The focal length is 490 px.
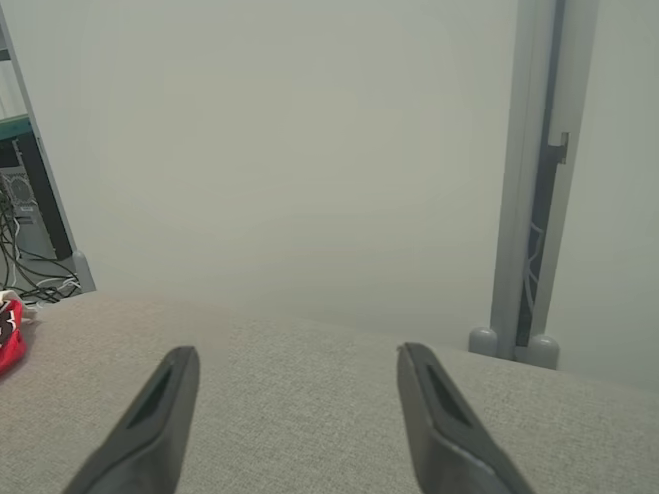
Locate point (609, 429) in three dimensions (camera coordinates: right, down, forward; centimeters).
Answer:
(18.3, 11.9, 32.3)

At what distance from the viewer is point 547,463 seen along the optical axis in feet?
0.949

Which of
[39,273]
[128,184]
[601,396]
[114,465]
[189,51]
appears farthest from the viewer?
[39,273]

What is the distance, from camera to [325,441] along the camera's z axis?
312 mm

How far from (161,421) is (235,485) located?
0.232 m

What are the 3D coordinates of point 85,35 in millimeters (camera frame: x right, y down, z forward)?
(-433, -372, 891)

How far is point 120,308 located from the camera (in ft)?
1.834

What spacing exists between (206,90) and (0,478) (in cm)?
64.8

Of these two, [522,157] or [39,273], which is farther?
[39,273]

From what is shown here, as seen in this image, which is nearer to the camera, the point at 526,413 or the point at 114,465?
the point at 114,465

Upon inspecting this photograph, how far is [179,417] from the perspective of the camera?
3.24 inches

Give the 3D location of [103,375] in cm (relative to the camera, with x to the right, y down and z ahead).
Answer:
(-19.9, 11.1, 40.8)

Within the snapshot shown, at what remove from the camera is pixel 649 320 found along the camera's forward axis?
1.974ft

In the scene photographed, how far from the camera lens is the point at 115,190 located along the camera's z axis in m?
1.010

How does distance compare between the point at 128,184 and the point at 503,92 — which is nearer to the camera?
the point at 503,92

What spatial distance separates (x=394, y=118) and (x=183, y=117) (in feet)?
1.239

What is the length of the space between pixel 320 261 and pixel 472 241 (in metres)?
0.245

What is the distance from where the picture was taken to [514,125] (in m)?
0.605

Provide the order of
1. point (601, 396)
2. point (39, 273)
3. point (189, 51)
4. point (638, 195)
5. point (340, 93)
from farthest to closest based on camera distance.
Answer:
point (39, 273), point (189, 51), point (340, 93), point (638, 195), point (601, 396)

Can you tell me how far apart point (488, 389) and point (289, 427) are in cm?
15.6

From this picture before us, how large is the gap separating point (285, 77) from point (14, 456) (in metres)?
0.585

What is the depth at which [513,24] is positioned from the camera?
0.570 meters

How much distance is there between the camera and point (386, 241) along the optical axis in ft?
2.415
